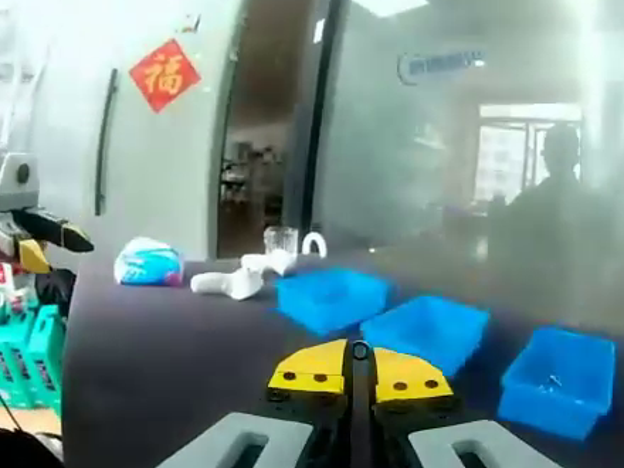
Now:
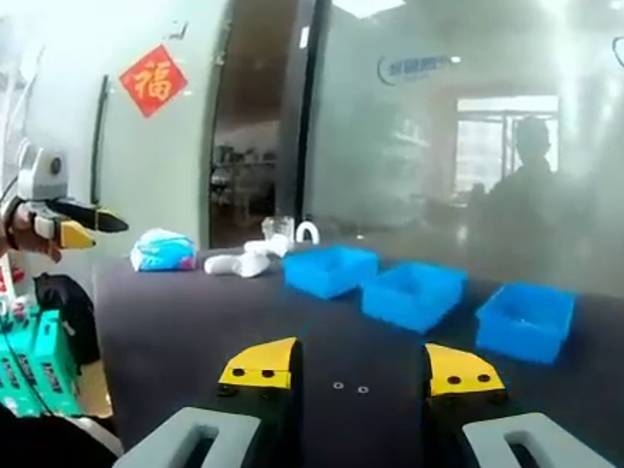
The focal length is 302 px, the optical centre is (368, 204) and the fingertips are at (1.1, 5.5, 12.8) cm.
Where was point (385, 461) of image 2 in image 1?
out of view
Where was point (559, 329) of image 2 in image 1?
[602, 404]
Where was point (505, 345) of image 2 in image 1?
[532, 416]
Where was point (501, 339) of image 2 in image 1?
[528, 410]
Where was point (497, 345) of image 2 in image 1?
[522, 416]
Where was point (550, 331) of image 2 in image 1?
[589, 405]
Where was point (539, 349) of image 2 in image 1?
[571, 423]
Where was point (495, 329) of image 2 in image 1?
[522, 398]
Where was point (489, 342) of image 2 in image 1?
[514, 412]
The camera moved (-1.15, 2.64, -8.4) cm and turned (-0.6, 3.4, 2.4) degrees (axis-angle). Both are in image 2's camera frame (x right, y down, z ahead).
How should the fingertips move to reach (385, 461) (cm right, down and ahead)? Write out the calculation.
In image 1: out of view, so can't triangulate
Depth ≈ 16.0 cm
Right of the camera ≈ 1.2 cm
Down from the camera ≈ 18.9 cm
Offset = (right, down, depth) − fingertips = (1.2, 18.9, 16.0) − (1.1, 5.5, 12.8) = (0.1, 13.4, 3.2) cm
Between the fingers? no
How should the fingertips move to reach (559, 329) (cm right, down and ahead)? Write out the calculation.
In image 1: (602, 404)
Lens distortion: too large to triangulate
Depth ≈ 26.9 cm
Right of the camera ≈ 21.6 cm
Down from the camera ≈ 14.2 cm
Offset = (right, down, depth) − fingertips = (21.6, 14.2, 26.9) − (1.1, 5.5, 12.8) = (20.5, 8.7, 14.1) cm
Between the fingers? no
